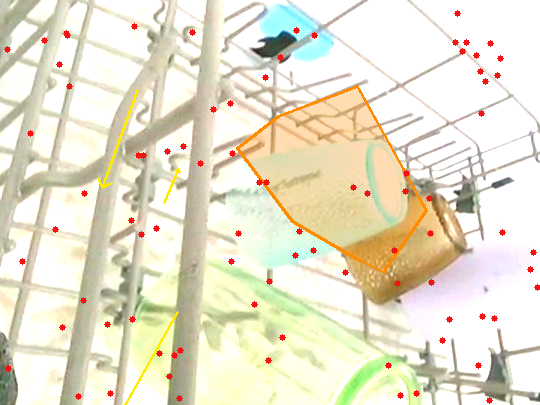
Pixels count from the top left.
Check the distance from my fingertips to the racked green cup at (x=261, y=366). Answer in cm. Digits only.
17.8
